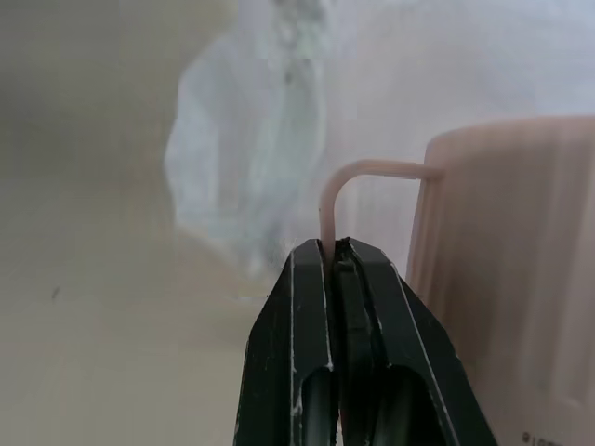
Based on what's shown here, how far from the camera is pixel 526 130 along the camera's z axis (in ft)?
0.264

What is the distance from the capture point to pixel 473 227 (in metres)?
0.082

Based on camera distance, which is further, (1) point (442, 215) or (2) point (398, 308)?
(1) point (442, 215)

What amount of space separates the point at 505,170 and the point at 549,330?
1.34 inches

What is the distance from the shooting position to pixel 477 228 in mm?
81

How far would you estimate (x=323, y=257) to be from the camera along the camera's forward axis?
0.277ft

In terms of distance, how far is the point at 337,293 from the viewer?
0.235ft

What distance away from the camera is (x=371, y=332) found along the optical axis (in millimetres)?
62

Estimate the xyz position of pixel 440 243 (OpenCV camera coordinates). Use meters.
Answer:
(0.037, 0.006, 0.092)

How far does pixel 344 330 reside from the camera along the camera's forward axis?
0.210 ft

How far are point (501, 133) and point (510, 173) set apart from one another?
0.47 inches

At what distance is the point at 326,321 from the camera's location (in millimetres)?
62

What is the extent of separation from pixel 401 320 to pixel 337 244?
0.032 meters

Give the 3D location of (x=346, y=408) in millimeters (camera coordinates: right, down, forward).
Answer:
(9, 32, 63)

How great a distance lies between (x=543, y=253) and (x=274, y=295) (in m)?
0.053

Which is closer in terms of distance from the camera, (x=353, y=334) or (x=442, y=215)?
(x=353, y=334)

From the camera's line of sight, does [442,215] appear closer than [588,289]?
No

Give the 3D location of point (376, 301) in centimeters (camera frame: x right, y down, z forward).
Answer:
(1.5, 1.4, 6.5)

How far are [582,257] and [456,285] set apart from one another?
25 millimetres

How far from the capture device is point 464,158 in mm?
90
